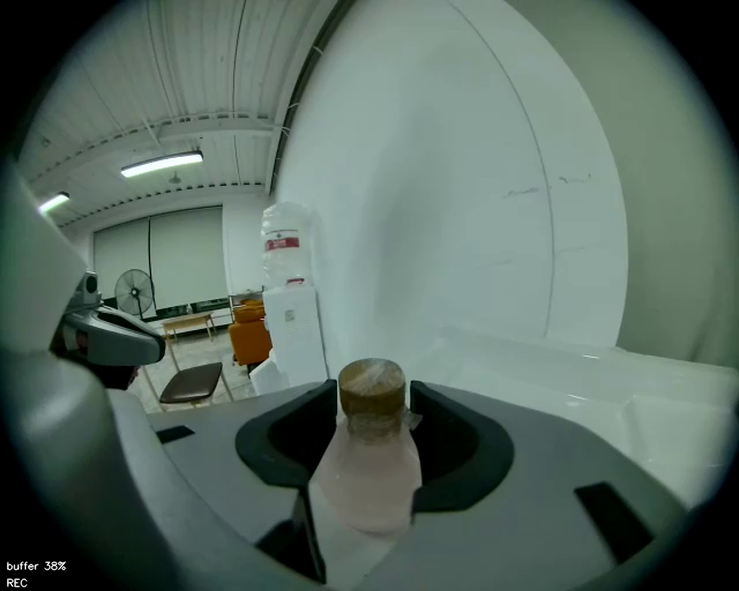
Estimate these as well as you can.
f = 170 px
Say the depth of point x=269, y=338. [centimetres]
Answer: 145.8
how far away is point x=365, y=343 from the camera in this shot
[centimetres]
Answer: 56.3
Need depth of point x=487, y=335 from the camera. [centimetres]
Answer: 23.4
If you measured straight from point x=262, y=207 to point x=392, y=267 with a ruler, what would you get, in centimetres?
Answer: 397.0
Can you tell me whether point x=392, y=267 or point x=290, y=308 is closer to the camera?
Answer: point x=392, y=267
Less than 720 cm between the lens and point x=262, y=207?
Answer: Yep
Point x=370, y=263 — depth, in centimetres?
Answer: 48.5
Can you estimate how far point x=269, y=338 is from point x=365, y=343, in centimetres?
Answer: 131.1
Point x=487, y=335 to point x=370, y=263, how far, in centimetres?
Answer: 34.4
